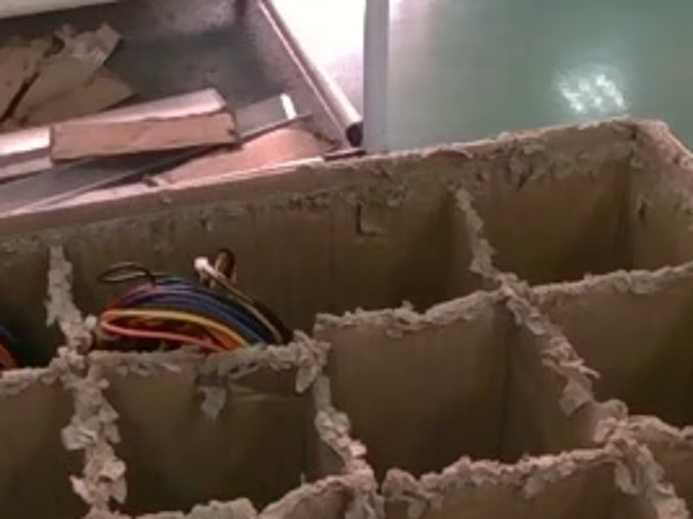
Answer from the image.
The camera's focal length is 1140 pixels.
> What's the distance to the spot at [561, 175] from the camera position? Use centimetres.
56.1 centimetres from the camera.
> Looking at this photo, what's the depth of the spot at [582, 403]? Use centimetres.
Close to 44.2 centimetres.
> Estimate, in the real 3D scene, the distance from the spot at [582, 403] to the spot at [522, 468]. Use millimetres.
About 44 millimetres, straight-line.
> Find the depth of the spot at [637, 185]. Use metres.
I'd estimate 0.565 metres.
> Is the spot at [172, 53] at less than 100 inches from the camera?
Yes
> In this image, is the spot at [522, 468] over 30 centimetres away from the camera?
Yes
